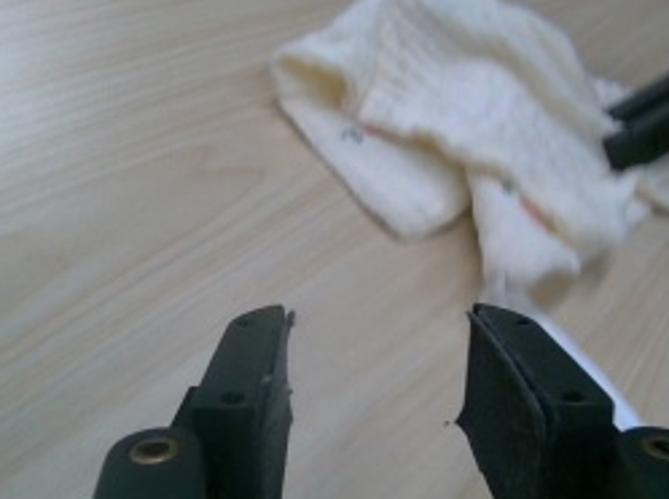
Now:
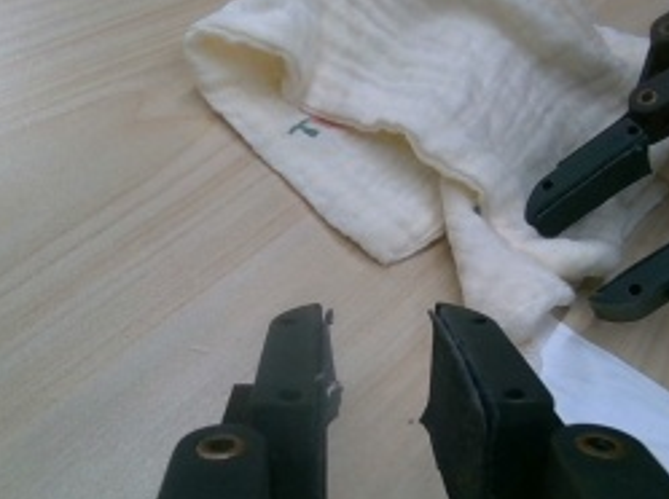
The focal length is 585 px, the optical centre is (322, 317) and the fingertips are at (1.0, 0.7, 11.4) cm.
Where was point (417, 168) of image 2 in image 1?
[442, 167]
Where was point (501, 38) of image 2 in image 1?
[517, 81]
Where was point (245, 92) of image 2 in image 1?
[312, 102]
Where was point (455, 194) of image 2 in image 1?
[480, 178]
